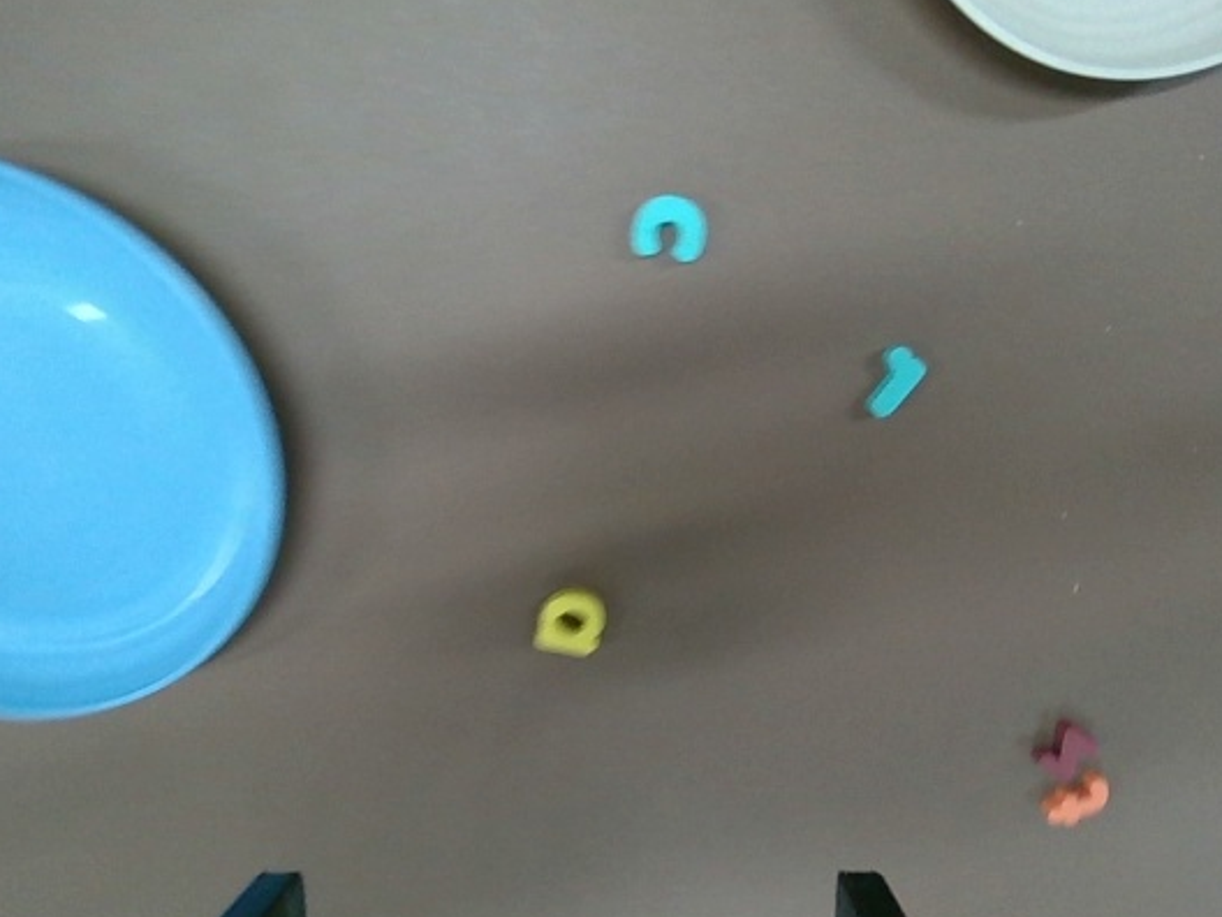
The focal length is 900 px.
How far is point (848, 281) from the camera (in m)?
0.332
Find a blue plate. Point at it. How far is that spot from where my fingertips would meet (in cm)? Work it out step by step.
Where the fingertips would meet: pixel (573, 891), depth ~ 16.4 cm
Blue plate: pixel (45, 441), depth ~ 31.7 cm
Forward = object depth - fingertip depth = 31.7 - 16.4 = 15.3 cm
Right of the fingertips ~ -19.8 cm
Down from the fingertips ~ -10.2 cm
Total distance = sqrt(forward**2 + right**2 + down**2) = sqrt(15.3**2 + (-19.8)**2 + (-10.2)**2) = 27.0 cm
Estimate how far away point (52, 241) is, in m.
0.292
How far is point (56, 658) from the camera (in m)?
0.341
